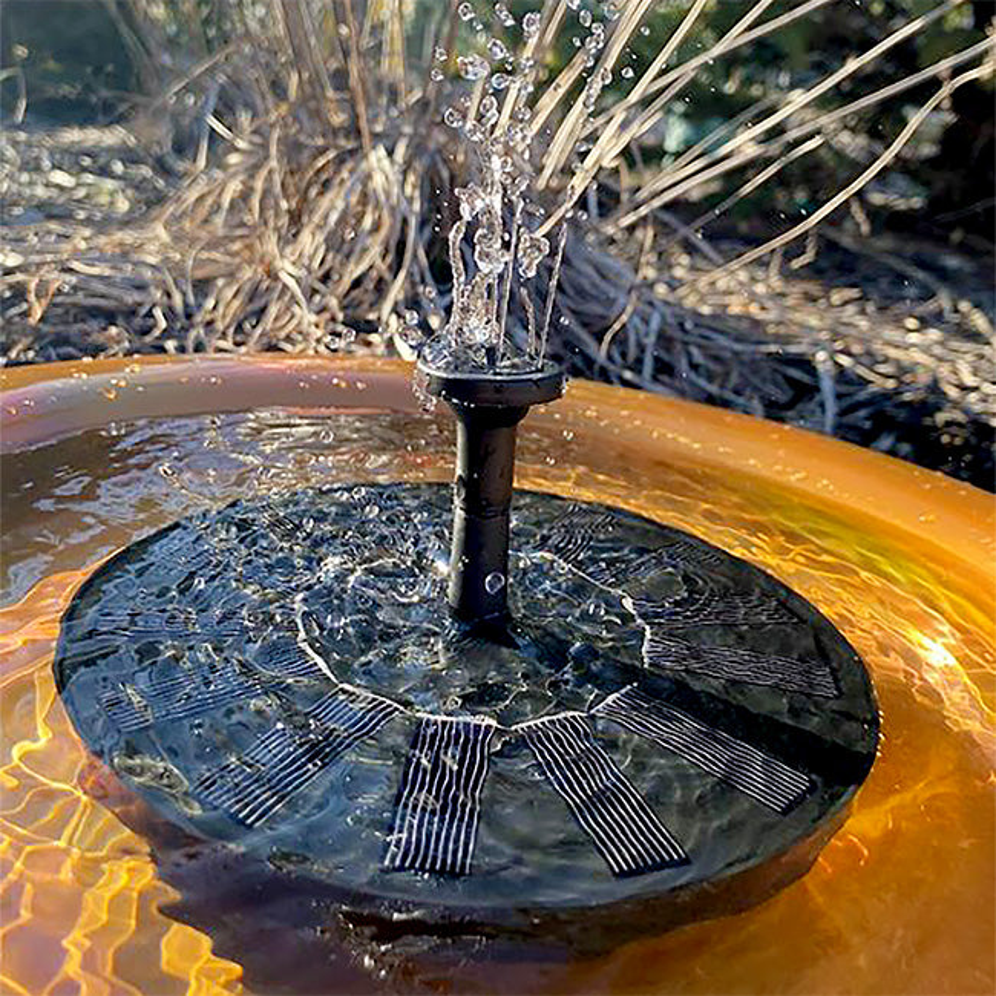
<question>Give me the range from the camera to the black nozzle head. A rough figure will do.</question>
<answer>319 mm</answer>
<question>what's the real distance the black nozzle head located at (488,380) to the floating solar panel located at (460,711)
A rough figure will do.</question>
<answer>62 mm</answer>
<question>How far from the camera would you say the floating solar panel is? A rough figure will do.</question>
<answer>326 mm</answer>
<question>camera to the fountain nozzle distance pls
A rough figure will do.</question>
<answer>340 mm</answer>
